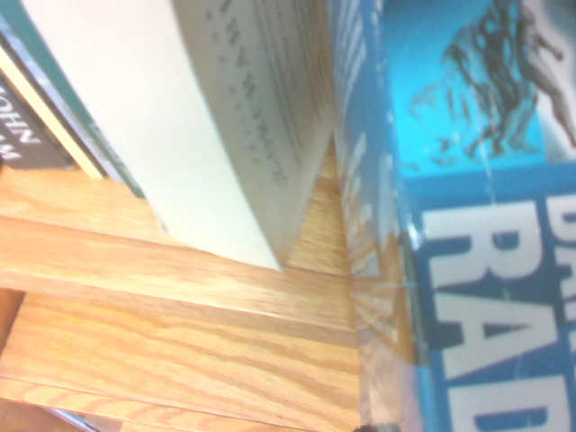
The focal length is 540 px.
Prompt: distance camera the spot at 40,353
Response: Around 49 cm.

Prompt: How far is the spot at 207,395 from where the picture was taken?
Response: Around 49 cm.

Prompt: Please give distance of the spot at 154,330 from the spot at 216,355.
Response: Around 6 cm.

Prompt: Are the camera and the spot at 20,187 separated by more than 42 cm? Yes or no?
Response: No.

